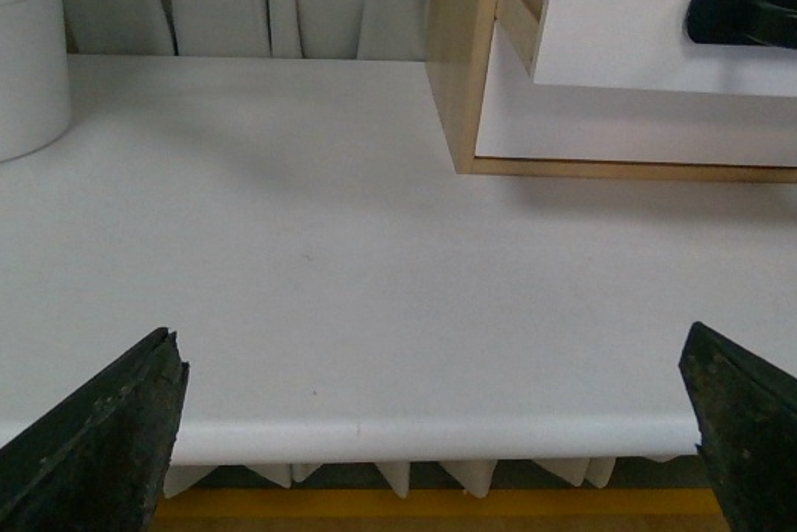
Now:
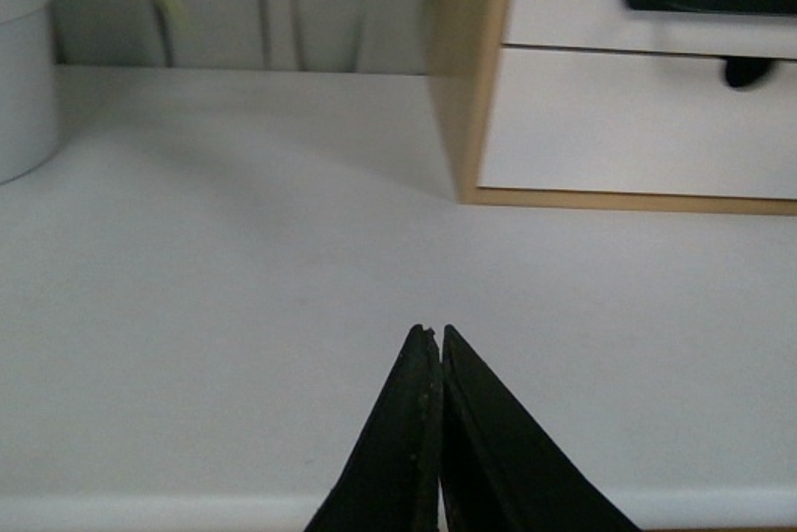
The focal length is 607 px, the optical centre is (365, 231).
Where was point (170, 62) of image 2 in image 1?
[177, 50]
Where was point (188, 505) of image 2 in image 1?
[202, 431]
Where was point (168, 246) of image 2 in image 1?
[179, 211]
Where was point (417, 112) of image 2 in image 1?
[416, 95]
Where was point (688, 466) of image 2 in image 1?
[676, 396]
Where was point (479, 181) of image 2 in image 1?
[476, 151]
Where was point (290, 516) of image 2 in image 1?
[298, 440]
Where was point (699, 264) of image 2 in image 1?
[688, 225]
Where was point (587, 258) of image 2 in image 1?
[580, 220]
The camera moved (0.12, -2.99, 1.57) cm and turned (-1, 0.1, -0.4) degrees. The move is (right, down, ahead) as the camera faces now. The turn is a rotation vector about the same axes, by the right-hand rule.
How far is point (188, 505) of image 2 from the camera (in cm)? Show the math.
Same point in image 1: (202, 431)
Lens distortion: small
With the camera's turn undone = (202, 431) rotated by (1, -0.1, 0.4) degrees = (200, 418)
Parallax in y = 418 - 505 = -87 px
Pixels from centre = 418 - 231 = 187 px
Depth = (focal length · move down - pixels from centre · move ahead) / parallax = (607 · (-2.99) - 187 · 1.57) / (-87) = (-1814.93 - 293.59) / (-87) = -2108.52 / (-87) = 24.2 cm
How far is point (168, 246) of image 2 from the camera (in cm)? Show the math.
Same point in image 1: (179, 211)
Lens distortion: small
With the camera's turn undone = (179, 211) rotated by (1, -0.1, 0.4) degrees = (178, 199)
Parallax in y = 199 - 246 = -47 px
Pixels from centre = 199 - 231 = -32 px
Depth = (focal length · move down - pixels from centre · move ahead) / parallax = (607 · (-2.99) - (-32) · 1.57) / (-47) = (-1814.93 - (-50.24)) / (-47) = -1764.69 / (-47) = 37.5 cm
